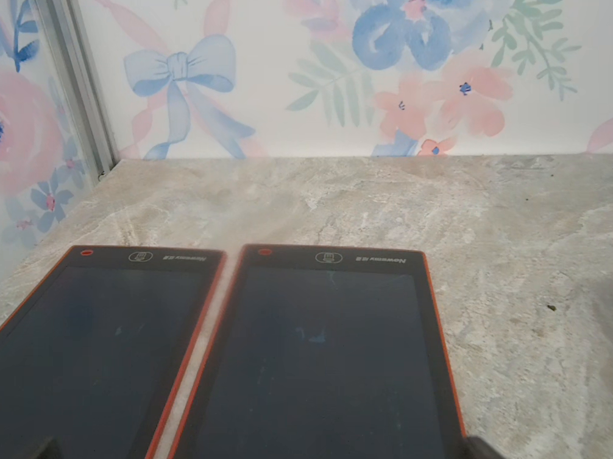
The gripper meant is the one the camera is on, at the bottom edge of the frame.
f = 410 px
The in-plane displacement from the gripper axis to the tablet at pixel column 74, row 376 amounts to 4.5 in to the left and 4.1 in down.
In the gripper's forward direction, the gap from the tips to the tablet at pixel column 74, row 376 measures 4.9 in.
